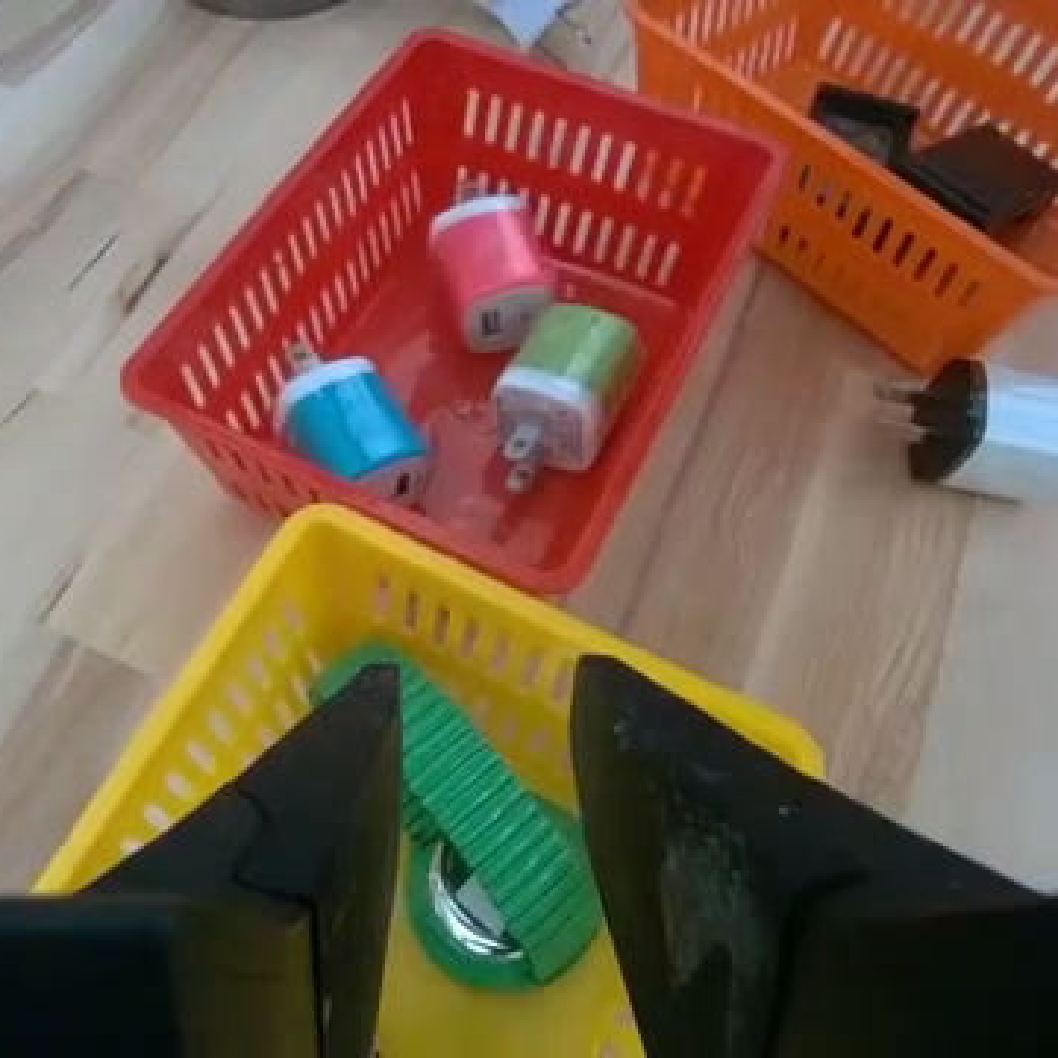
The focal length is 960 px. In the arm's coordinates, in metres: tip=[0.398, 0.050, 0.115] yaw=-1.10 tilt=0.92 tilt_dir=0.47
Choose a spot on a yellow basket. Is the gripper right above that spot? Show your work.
Yellow basket: at (348, 586)
Spot straight below the gripper: (467, 883)
Gap right in the image ≈ -0.025 m
Gap up in the image ≈ 0.060 m
Image right, in the arm's axes = (cos(yaw), sin(yaw)) = (cos(-1.10), sin(-1.10)) = (0.454, -0.891)
Image up, in the arm's axes = (-sin(yaw), cos(yaw)) = (0.891, 0.454)
Move = gap right * image right + gap up * image up = -0.025 * (0.454, -0.891) + 0.060 * (0.891, 0.454) = (0.042, 0.050) m
New position = tip + move = (0.398, 0.050) + (0.042, 0.050) = (0.440, 0.100) m
Distance to move = sqrt(0.042^2 + 0.050^2) = 0.065 m
Lined up (within 0.02 m)? 0.065 >= 0.02, so no
